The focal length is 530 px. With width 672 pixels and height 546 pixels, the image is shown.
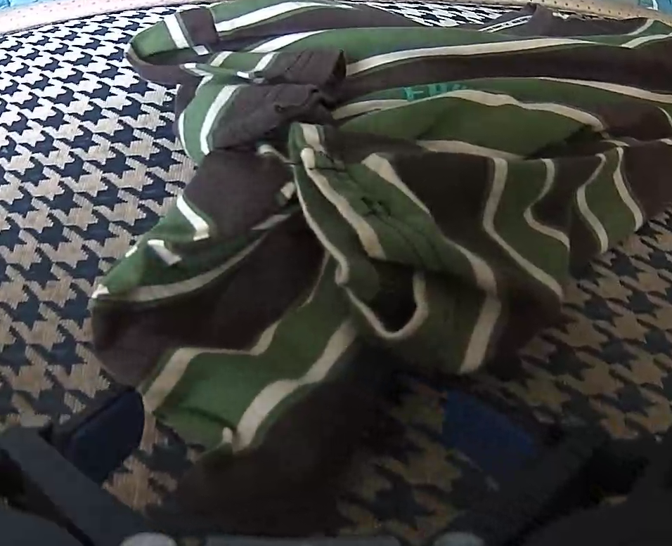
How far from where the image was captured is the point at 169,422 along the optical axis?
162 mm

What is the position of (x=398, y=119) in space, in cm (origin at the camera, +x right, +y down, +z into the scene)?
(2.7, -6.5, 21.6)

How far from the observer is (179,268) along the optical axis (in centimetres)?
18.1

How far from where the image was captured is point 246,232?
0.598 feet

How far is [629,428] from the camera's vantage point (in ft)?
0.561

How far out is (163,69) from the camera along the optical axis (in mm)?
250

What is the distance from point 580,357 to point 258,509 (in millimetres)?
135

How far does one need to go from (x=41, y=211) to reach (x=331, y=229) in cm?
16.2

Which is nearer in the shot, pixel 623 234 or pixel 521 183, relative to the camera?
pixel 521 183

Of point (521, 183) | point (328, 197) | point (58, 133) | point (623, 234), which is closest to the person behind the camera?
point (328, 197)

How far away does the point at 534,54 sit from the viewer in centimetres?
28.9

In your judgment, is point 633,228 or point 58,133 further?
point 58,133

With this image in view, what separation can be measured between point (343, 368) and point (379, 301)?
0.023m

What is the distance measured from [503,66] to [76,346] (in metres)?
0.277

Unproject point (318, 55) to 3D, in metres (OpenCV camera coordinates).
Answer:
(-0.007, -0.106, 0.240)

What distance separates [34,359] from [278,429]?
10.9 centimetres

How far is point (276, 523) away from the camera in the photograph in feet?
0.482

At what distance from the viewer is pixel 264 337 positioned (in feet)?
0.562

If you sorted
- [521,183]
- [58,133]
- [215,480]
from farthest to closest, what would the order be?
[58,133] > [521,183] > [215,480]

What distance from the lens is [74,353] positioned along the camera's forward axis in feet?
0.607

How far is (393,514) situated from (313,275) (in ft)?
0.276

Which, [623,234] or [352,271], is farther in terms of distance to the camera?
[623,234]

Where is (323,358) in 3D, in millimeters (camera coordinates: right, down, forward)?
(-4, 26, 156)
